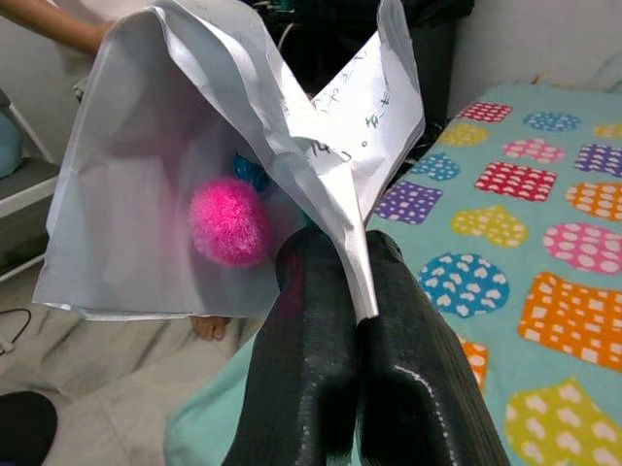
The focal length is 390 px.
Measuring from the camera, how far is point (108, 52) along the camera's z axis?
0.245ft

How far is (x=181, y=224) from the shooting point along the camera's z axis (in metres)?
0.10

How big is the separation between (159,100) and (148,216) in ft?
0.09

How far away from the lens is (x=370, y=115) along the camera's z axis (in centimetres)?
10.8

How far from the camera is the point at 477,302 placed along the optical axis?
0.54 meters

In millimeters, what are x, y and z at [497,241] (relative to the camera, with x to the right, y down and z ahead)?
(304, 18, 638)

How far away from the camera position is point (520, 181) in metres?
0.78

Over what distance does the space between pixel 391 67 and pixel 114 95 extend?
7.4 cm

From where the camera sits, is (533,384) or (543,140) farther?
(543,140)

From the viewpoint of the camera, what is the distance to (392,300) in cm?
6.4

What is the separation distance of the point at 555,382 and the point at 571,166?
1.806 feet

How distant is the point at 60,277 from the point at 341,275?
0.05m

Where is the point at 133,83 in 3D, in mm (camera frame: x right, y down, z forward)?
(-36, -30, 80)

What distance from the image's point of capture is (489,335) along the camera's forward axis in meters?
0.49

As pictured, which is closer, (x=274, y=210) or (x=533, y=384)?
(x=274, y=210)

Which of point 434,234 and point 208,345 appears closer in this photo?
point 434,234

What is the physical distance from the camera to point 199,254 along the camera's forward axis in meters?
0.10
